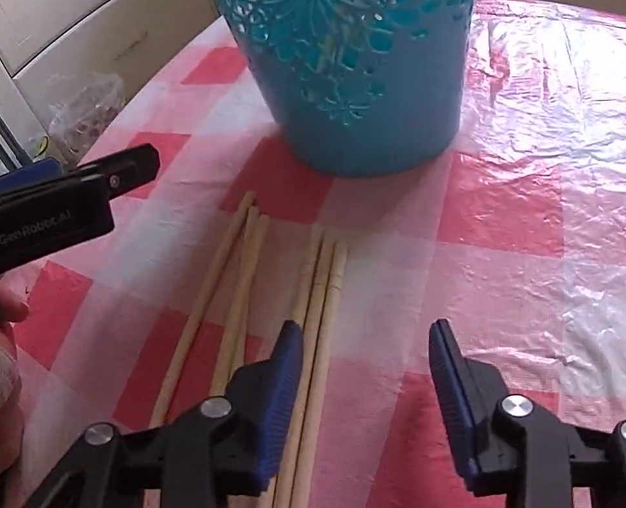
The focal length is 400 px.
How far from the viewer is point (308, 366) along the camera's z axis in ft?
0.46

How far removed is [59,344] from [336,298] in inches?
5.84

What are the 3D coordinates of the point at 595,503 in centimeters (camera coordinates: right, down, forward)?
(5.8, 5.6, 5.7)

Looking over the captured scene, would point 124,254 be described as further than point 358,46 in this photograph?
Yes

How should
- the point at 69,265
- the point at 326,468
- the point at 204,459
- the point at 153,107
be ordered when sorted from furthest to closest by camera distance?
the point at 153,107, the point at 69,265, the point at 326,468, the point at 204,459

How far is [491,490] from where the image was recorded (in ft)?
0.21

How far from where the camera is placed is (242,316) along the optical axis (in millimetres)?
161

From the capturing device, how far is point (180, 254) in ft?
0.62

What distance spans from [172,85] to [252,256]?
202 millimetres

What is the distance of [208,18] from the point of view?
1281mm

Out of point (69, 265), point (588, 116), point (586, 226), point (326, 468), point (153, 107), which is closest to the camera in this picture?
point (326, 468)

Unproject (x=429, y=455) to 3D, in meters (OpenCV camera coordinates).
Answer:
(0.035, 0.066, 0.112)

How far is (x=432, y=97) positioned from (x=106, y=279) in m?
0.18

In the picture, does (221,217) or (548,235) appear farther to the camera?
(221,217)

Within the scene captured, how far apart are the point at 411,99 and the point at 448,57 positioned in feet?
0.08

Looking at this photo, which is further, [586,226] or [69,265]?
[69,265]

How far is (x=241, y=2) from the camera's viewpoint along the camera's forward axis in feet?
0.41

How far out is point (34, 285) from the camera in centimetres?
20.3

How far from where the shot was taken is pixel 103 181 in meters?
0.12

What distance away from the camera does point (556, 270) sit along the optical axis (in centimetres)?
13.5

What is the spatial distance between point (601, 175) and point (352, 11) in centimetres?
14.0

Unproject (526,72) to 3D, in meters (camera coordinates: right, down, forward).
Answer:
(0.134, -0.118, 0.209)

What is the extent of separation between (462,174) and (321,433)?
0.426 feet
